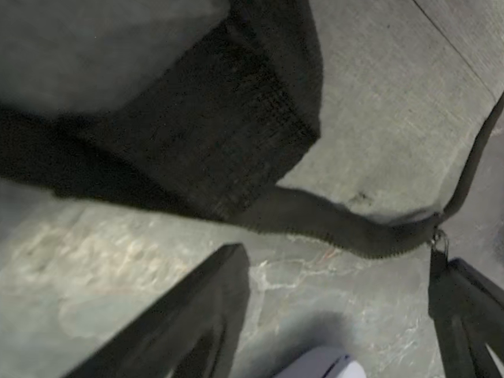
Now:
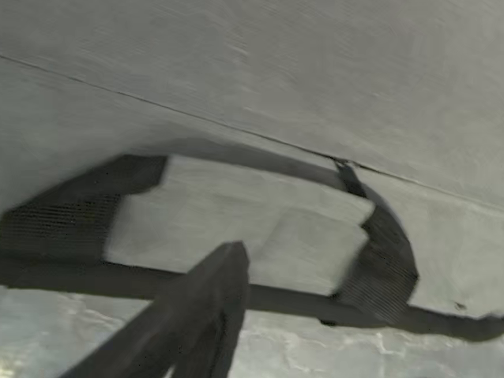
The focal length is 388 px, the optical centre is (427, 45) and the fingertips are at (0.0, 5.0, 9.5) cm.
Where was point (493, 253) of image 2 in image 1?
[442, 130]
